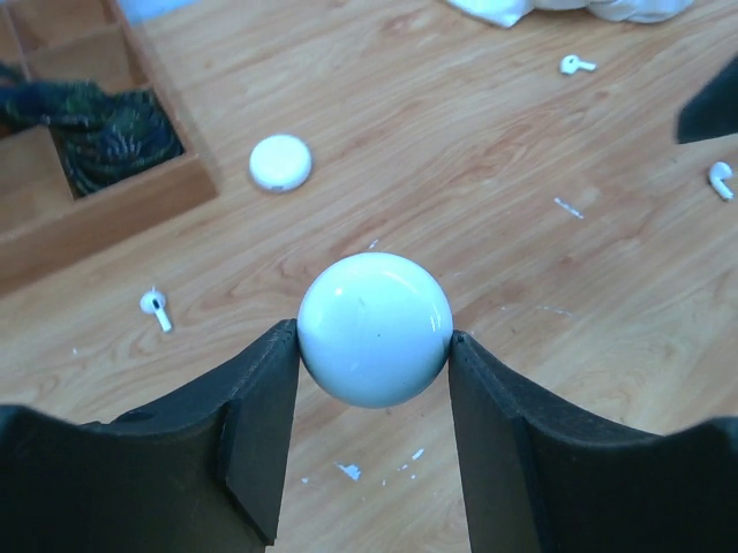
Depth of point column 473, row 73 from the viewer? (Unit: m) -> 0.419 m
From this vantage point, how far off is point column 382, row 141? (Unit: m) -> 0.385 m
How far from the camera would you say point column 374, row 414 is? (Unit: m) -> 0.287 m
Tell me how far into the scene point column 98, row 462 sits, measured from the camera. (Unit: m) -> 0.047 m
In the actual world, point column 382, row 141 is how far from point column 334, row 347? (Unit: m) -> 0.289 m
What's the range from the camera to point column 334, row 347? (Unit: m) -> 0.132 m
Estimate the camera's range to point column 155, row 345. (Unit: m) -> 0.310 m
